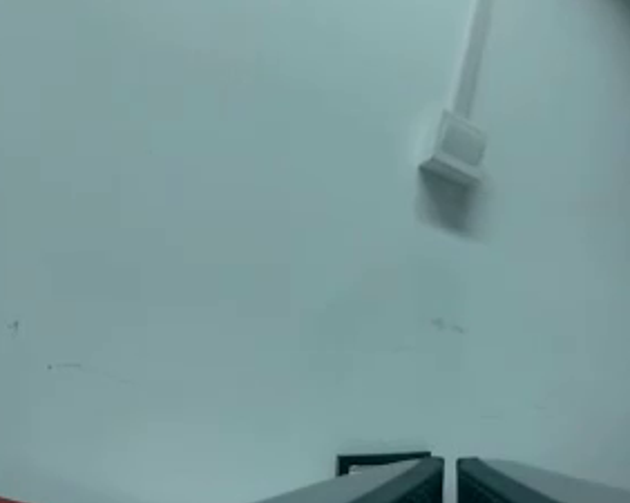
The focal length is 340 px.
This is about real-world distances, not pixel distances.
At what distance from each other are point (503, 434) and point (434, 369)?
217 mm

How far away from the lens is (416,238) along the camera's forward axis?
1.574ft

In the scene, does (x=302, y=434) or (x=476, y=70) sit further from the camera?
(x=476, y=70)

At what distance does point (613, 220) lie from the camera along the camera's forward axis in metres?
0.57

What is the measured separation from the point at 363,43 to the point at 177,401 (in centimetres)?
55.0

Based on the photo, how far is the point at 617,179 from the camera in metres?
0.57

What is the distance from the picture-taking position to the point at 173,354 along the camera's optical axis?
420mm

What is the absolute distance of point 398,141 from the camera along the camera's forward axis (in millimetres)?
483

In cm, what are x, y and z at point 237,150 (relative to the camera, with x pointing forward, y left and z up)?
(44.6, 10.0, 12.6)

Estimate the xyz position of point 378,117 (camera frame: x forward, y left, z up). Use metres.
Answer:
(0.479, -0.083, 0.196)

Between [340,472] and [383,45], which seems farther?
[383,45]

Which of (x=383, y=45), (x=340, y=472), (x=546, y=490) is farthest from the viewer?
(x=383, y=45)

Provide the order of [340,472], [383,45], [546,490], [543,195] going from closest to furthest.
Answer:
[546,490]
[340,472]
[383,45]
[543,195]

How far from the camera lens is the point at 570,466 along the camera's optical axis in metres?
0.52

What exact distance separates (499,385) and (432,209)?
0.33 metres

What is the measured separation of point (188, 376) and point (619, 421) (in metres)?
0.97

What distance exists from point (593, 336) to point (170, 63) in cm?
89.4

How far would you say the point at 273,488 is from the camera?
423mm

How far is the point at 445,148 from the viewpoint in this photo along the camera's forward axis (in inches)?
17.59

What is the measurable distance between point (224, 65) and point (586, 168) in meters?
0.69

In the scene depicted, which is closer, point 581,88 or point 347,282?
point 347,282

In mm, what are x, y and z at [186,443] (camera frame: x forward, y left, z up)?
(412, 180, -238)

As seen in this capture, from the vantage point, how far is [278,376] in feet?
1.44
